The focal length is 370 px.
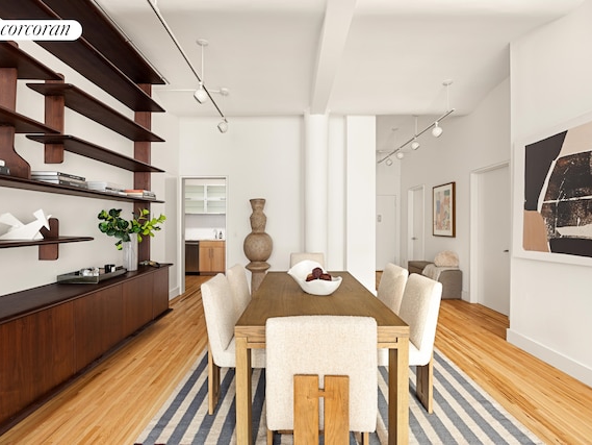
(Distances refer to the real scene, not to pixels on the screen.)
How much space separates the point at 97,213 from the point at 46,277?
2.91ft

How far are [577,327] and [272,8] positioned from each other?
3520 mm

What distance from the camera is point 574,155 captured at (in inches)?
113

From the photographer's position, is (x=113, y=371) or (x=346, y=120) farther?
(x=346, y=120)

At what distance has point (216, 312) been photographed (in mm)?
2176

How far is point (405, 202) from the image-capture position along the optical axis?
8.27 m

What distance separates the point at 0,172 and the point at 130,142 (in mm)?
2402

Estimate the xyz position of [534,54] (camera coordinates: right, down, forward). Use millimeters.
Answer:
(2195, -1542, 3341)

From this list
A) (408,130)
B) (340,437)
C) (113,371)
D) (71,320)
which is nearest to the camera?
(340,437)

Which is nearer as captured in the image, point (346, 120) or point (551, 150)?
point (551, 150)

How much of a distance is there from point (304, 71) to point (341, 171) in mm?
2053

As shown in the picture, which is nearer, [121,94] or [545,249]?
[545,249]

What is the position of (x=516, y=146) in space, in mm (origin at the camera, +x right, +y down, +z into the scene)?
(2183, -751, 3593)

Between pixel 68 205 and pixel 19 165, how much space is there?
2.83ft

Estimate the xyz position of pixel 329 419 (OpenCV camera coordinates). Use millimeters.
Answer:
(140, 826, 1537)

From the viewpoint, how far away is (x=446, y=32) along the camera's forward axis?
332 centimetres

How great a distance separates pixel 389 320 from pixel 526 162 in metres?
2.52

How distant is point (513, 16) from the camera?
10.1ft

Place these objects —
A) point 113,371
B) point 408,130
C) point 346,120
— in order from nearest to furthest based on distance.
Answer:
point 113,371, point 346,120, point 408,130

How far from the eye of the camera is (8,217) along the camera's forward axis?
8.12 ft

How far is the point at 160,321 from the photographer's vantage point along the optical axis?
455 centimetres

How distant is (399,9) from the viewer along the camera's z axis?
2964mm

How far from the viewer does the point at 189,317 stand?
4.66 meters
